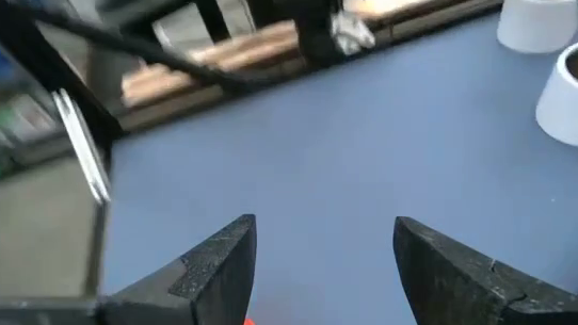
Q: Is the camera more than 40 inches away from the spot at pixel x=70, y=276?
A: Nope
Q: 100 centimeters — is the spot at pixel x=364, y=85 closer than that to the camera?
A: Yep
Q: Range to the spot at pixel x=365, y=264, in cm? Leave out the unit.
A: 35.2
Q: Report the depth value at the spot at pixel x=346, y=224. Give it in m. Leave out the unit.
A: 0.389
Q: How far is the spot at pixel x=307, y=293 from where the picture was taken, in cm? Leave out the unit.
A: 34.6
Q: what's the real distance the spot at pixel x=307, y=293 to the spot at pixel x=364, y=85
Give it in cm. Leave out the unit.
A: 34.0
